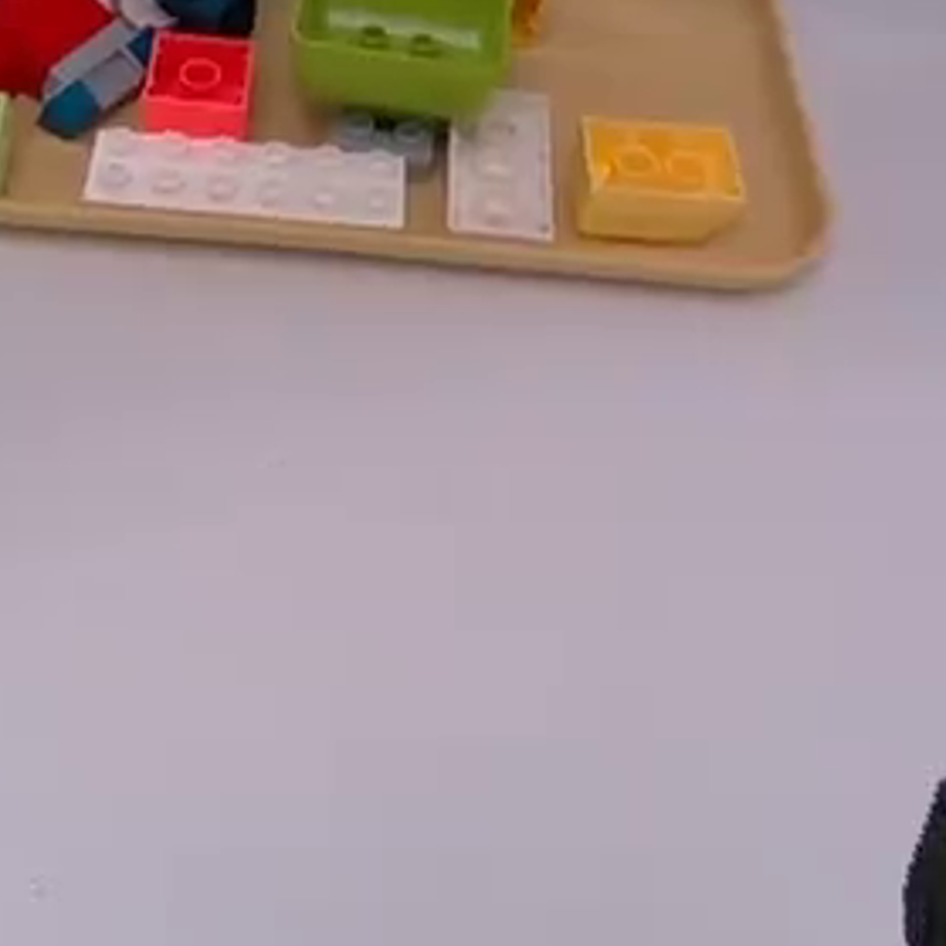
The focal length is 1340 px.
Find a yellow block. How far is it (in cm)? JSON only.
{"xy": [662, 181], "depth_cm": 40.0}
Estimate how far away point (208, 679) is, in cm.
32.1
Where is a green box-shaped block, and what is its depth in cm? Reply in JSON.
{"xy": [398, 28], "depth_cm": 43.4}
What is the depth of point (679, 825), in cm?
30.6
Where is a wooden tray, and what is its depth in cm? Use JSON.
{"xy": [662, 35], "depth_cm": 47.7}
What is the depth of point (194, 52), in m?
0.422
